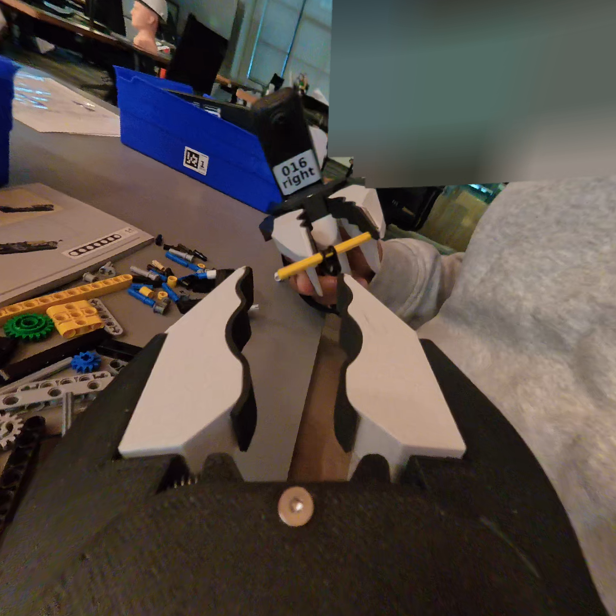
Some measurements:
<question>Tell me which of the spot at pixel (349, 408) and the spot at pixel (168, 27) sits nearer to the lens.</question>
<answer>spot at pixel (349, 408)</answer>
<question>Tell me if the spot at pixel (252, 355) is nearer to the camera than 600 mm. Answer yes or no.</question>
<answer>yes</answer>
<question>Compute the depth of the spot at pixel (69, 176) in camera coordinates. Give it in mm. Just the number.</question>
<answer>333</answer>
<question>i need the depth for the spot at pixel (359, 533)
Give it in mm. Just the number.</question>
<answer>48</answer>
<question>how far is the spot at pixel (359, 533) from the spot at pixel (405, 316) in real life
Give it in mm. Just the number.</question>
<answer>353</answer>
